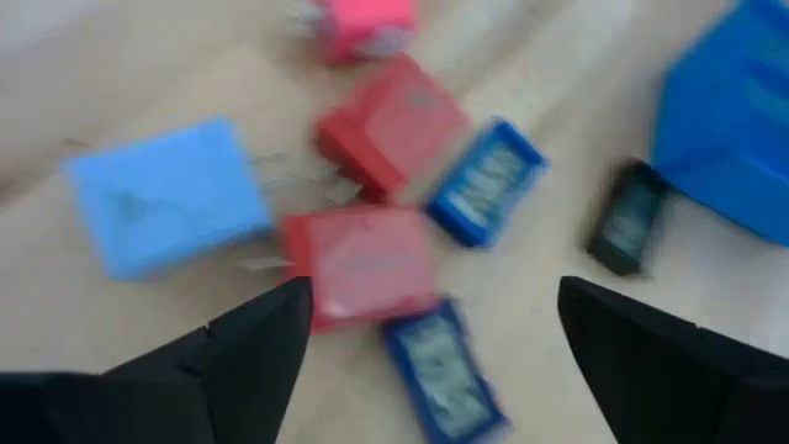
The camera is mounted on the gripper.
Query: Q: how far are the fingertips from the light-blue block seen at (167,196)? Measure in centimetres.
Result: 9.6
